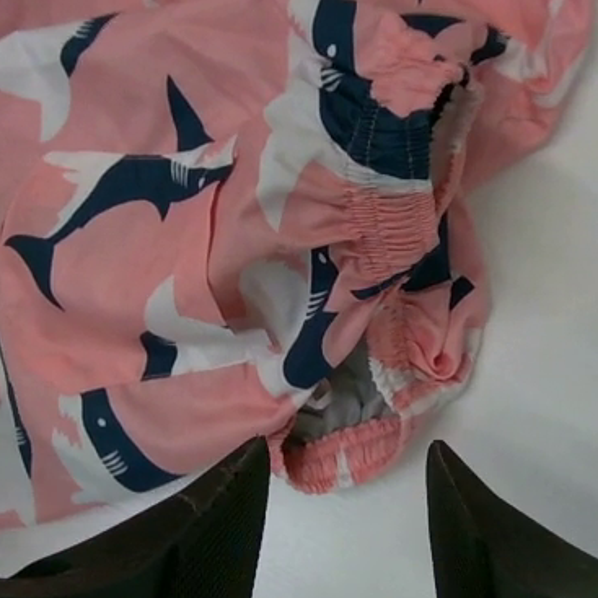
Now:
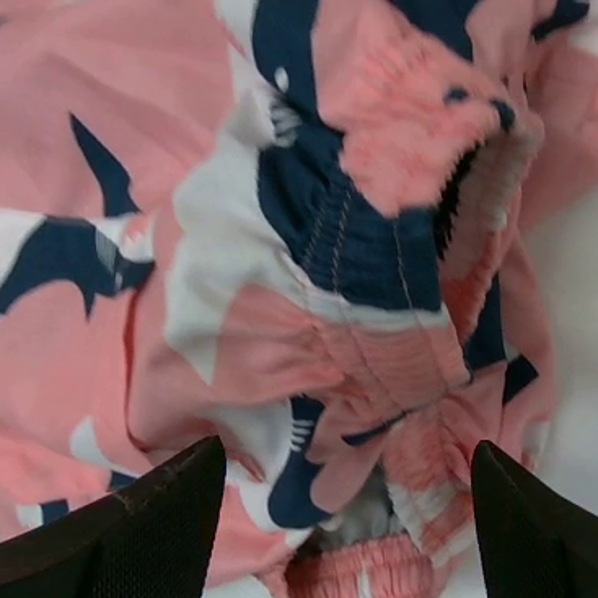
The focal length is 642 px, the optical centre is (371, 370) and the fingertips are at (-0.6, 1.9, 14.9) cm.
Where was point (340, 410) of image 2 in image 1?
[351, 270]
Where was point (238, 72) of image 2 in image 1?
[294, 52]
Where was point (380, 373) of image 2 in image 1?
[384, 235]
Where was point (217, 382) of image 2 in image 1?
[281, 231]
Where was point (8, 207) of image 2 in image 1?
[91, 150]
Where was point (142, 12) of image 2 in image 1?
[234, 9]
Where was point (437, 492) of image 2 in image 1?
[401, 374]
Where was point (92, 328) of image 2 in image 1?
[168, 223]
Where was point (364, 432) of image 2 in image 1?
[365, 288]
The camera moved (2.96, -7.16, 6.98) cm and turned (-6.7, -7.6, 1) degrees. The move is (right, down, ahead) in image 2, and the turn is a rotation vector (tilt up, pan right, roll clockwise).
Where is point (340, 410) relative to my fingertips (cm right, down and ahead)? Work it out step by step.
Match in image 1: (351, 270)
Lens distortion: small
Corrected for the turn = (351, 270) rotated by (6.7, 7.6, -1) degrees = (435, 190)
Shift in y = 190 - 410 = -220 px
Pixels from centre = 190 - 370 = -180 px
Depth = (focal length * move down - pixels from centre * move ahead) / shift = (642 * (-7.16) - (-180) * 6.98) / (-220) = (-4596.72 - (-1256.4)) / (-220) = -3340.32 / (-220) = 15.2 cm
Right of the camera = (x - centre x) * depth / focal length = (340 - 371) * 15.2 / 642 = -0.7 cm
Down from the camera = (y - centre y) * depth / focal length = (410 - 370) * 15.2 / 642 = 0.9 cm
Offset = (right, down, depth) - fingertips = (-0.7, 0.9, 15.2) - (-0.6, 1.9, 14.9) = (-0.1, -1.0, 0.3) cm
Between the fingers? maybe
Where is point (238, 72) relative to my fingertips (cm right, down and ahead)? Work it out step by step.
Match in image 1: (294, 52)
Lens distortion: small
Corrected for the turn = (294, 52) rotated by (6.7, 7.6, -1) degrees = (371, -44)
Shift in x = 371 - 238 = 133 px
Pixels from centre = 371 - 371 = 0 px
Depth = (focal length * move right - pixels from centre * move ahead) / shift = (642 * 2.96 - 0 * 6.98) / 133 = (1900.32 - 0) / 133 = 1900.32 / 133 = 14.3 cm
Right of the camera = (x - centre x) * depth / focal length = (238 - 371) * 14.3 / 642 = -3.0 cm
Down from the camera = (y - centre y) * depth / focal length = (72 - 370) * 14.3 / 642 = -6.6 cm
Offset = (right, down, depth) - fingertips = (-3.0, -6.6, 14.3) - (-0.6, 1.9, 14.9) = (-2.4, -8.5, -0.6) cm
Between the fingers? no
